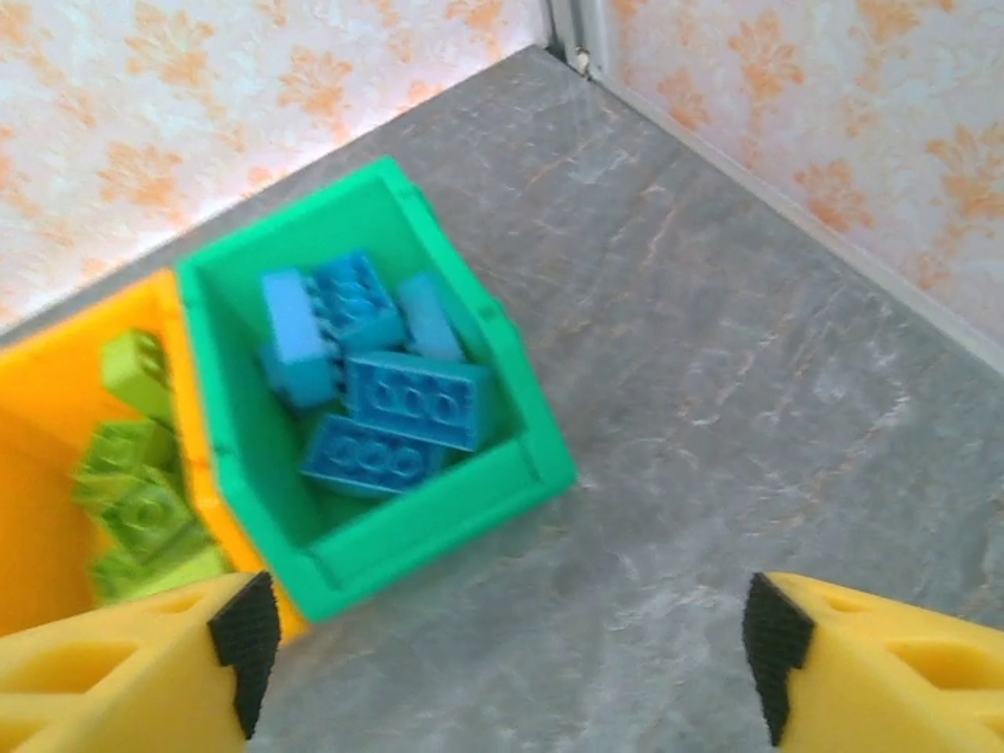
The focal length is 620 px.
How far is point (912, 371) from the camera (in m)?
0.269
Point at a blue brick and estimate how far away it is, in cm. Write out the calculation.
Position in the image: (410, 396)
Opposite edges: (347, 388), (492, 411)
Size in pixels = √((492 - 347)² + (411 - 388)²) = 147 px
Real size ≈ 6.7 cm
Depth = focal length × real size / size in pixels = 620 × 6.7 / 147 = 28.3 cm
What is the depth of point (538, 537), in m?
0.266
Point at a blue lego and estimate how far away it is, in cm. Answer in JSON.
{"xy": [433, 341], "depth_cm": 29.4}
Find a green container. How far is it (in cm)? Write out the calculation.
Position in the image: (333, 548)
Opposite edges: (213, 461), (500, 306)
Size in pixels = √((500 - 213)² + (461 - 306)²) = 326 px
Real size ≈ 12.2 cm
Depth = focal length × real size / size in pixels = 620 × 12.2 / 326 = 23.2 cm
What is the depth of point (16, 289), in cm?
44.5
